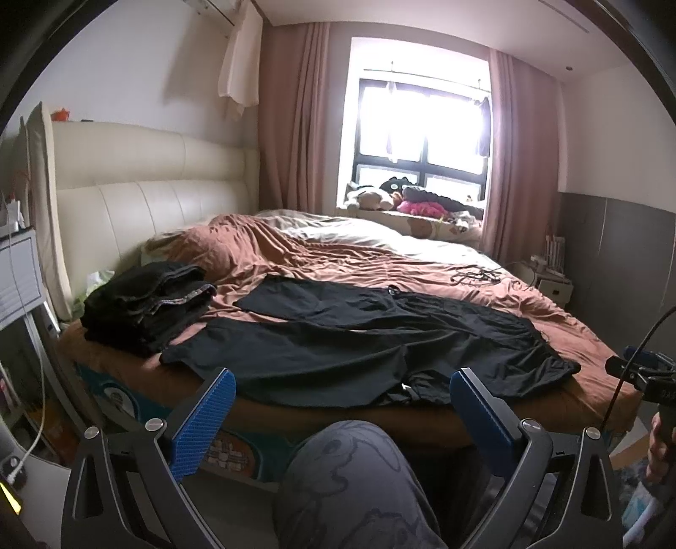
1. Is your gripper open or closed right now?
It's open.
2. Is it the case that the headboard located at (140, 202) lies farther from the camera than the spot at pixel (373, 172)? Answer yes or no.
no
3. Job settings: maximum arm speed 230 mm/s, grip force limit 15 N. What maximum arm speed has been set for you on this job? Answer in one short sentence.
The maximum arm speed is 230 mm/s.
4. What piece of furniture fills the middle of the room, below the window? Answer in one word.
Bed
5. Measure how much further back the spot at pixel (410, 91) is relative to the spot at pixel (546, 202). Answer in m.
roughly 0.50 m
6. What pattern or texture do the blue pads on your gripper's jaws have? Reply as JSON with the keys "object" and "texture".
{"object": "blue gripper pads", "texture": "fine ridged or grid-like"}
